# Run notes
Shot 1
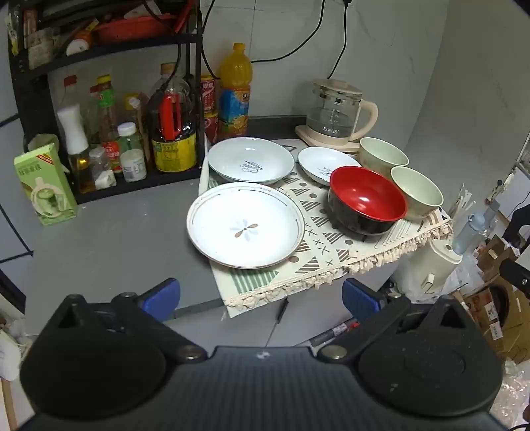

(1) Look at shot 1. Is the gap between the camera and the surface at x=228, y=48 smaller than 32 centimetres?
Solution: no
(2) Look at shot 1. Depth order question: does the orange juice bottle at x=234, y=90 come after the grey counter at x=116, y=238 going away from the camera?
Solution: yes
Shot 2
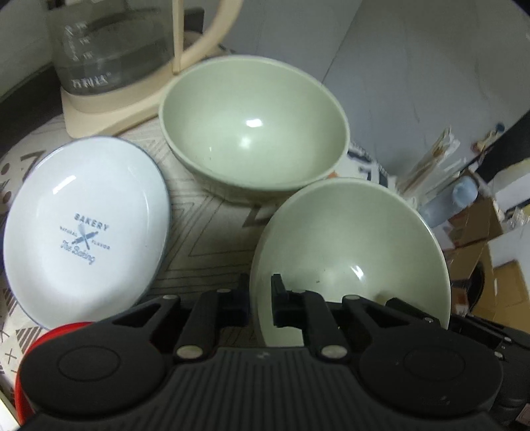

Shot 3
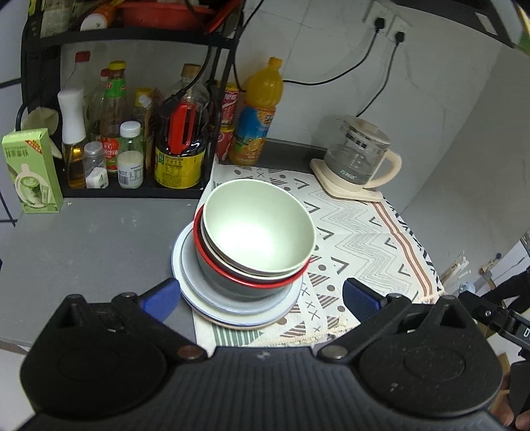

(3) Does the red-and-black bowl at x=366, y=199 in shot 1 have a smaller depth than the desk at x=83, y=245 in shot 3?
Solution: no
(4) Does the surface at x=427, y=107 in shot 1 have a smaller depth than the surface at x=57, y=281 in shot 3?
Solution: no
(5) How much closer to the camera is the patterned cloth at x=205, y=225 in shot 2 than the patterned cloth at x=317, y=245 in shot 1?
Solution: 22.1 centimetres
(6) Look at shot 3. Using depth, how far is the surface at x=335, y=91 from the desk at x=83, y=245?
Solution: approx. 71.6 centimetres
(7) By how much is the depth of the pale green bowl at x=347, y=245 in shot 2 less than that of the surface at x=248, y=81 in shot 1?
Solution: 35.7 centimetres
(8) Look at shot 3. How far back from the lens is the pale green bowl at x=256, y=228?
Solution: approx. 37.4 centimetres
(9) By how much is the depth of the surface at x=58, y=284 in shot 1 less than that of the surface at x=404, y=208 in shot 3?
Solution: 92.7 centimetres
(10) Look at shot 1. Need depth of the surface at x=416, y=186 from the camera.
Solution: approx. 55.3 centimetres
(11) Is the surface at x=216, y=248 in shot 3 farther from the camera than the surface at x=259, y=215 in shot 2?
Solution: yes
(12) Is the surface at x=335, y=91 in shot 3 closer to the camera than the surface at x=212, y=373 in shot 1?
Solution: no
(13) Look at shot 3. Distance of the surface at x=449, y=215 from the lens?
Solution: approx. 97.1 centimetres
